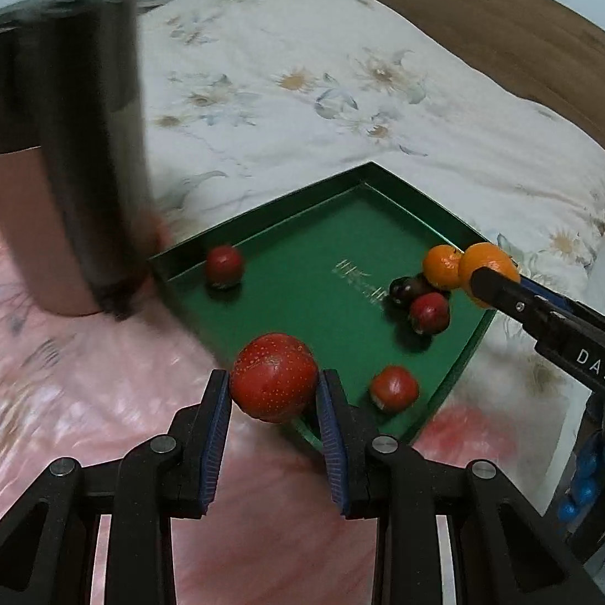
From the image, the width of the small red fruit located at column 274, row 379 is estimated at 3.1 cm.
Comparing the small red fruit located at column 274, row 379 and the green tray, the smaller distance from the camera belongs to the small red fruit.
